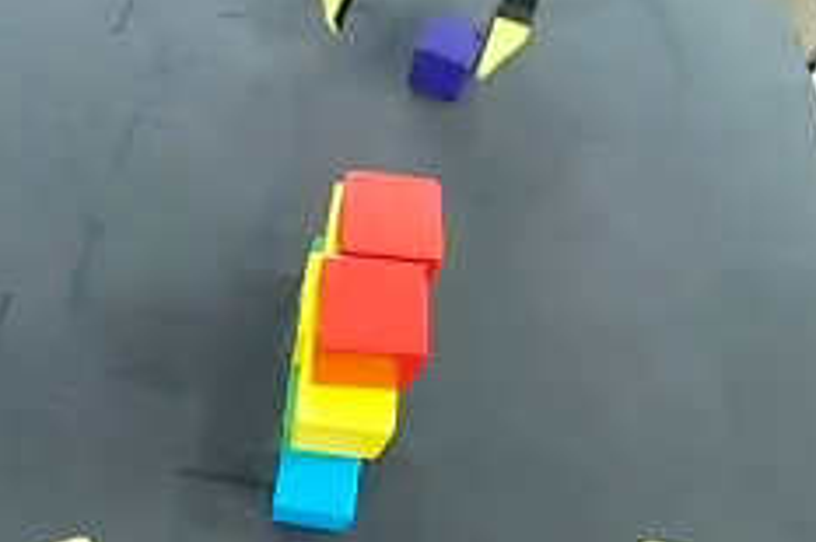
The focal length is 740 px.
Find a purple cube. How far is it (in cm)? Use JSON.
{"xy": [450, 43], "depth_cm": 40.0}
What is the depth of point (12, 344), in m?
0.306
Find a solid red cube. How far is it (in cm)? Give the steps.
Pixel: (386, 218)
Edges: (340, 217), (441, 229)
Apparent span = √((441 − 340)² + (229 − 217)²) = 102 px
Physical span ≈ 3.2 cm
Depth = focal length × physical span / apparent span = 740 × 3.2 / 102 = 23.2 cm
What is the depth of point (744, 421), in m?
0.346
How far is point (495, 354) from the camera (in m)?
0.342
